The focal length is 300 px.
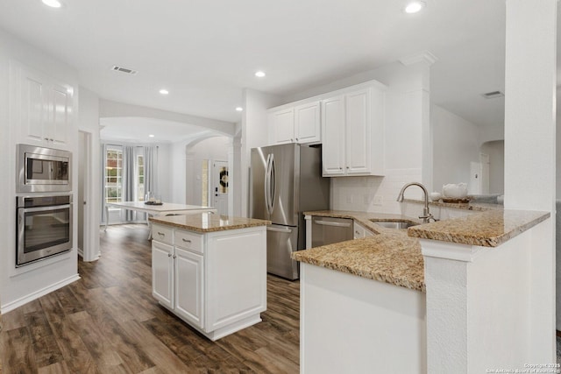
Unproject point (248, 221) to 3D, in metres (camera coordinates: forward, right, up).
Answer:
(2.60, -0.27, -0.29)

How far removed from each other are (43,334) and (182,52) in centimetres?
286

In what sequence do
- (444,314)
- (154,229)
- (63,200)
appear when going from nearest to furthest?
1. (444,314)
2. (154,229)
3. (63,200)

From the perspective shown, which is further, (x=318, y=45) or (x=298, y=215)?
(x=298, y=215)

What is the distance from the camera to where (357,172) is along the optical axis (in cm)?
354

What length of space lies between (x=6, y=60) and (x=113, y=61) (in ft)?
3.17

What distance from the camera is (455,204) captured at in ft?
8.48

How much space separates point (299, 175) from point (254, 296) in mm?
1641

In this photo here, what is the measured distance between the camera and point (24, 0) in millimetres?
2344

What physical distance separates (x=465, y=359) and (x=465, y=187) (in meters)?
2.43

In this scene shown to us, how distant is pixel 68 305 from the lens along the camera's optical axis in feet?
9.69

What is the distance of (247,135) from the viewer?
4395 mm

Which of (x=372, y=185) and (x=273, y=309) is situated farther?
(x=372, y=185)

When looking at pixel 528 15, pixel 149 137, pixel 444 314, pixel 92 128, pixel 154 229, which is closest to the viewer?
pixel 444 314

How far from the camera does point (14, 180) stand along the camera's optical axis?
114 inches

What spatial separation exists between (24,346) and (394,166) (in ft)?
12.1

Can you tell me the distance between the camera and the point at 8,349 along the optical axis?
2141mm

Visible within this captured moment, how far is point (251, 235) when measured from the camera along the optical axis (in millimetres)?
2533

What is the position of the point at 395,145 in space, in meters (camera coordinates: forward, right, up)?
(3.48, 1.32, 0.47)

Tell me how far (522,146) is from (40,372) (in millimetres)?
3050

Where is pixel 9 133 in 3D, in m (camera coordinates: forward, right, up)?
(2.84, -2.53, 0.50)

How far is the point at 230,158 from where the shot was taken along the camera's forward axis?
7.27m

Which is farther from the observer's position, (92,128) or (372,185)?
(92,128)
